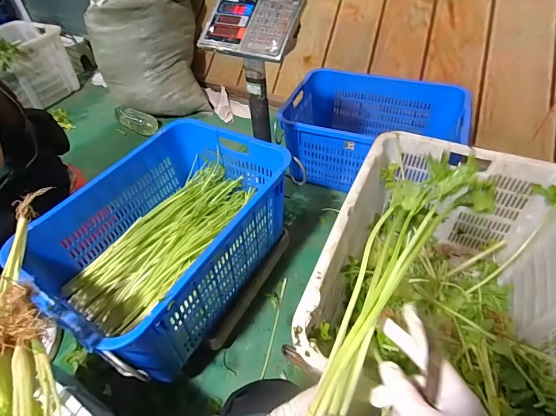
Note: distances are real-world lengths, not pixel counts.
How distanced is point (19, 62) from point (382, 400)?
2.044 m

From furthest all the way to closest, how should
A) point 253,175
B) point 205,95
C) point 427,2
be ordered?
point 205,95, point 427,2, point 253,175

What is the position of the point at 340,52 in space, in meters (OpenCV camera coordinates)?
(0.256, -0.653, 1.387)

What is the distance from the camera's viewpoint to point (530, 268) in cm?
90.9

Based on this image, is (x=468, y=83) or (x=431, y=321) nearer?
(x=431, y=321)

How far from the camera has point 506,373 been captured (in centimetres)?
64.7

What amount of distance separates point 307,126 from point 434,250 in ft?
1.821

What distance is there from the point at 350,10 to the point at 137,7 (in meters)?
0.864

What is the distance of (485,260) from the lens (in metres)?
1.073

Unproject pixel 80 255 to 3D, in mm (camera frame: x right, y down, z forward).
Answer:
(-515, 122, 860)

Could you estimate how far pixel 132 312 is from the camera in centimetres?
75.4

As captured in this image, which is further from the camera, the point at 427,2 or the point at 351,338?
the point at 427,2

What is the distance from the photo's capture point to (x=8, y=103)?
0.751m

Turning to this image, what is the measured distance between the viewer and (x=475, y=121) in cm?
140.2

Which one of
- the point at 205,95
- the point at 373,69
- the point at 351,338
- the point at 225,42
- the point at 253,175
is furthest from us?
the point at 205,95

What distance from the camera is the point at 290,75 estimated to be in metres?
1.577

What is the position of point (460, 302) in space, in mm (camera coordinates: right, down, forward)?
(435, 226, 855)

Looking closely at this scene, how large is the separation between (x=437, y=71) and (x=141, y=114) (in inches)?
52.38

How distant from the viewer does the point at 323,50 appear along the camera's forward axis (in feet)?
4.695

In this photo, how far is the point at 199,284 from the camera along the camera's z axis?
0.713 meters

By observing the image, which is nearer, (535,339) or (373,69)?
(535,339)

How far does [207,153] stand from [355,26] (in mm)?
782

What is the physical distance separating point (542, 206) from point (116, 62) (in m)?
1.669
